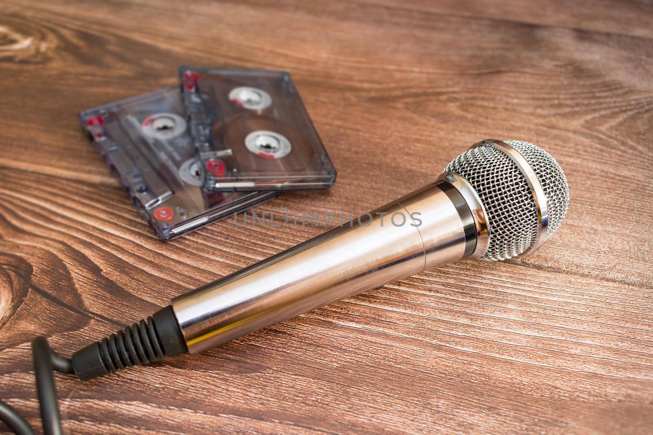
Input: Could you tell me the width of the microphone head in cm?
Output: My estimate is 5 cm.
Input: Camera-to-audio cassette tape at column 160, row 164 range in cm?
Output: It's 47 cm away.
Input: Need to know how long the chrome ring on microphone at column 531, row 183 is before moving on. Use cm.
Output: 5 cm or so.
